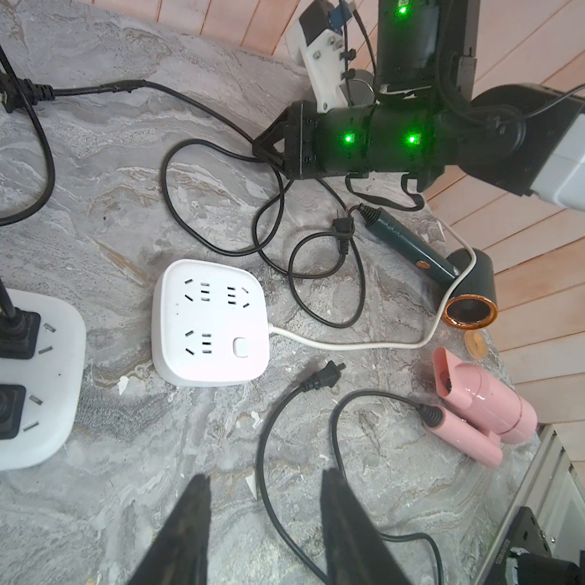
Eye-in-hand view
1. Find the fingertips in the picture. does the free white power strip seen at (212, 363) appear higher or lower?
Higher
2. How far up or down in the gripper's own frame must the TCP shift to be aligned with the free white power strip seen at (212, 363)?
Down: 7.0 cm
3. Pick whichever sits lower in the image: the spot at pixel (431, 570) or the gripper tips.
The spot at pixel (431, 570)
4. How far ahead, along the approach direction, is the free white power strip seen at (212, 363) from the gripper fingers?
14.4 cm
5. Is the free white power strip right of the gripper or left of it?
Left
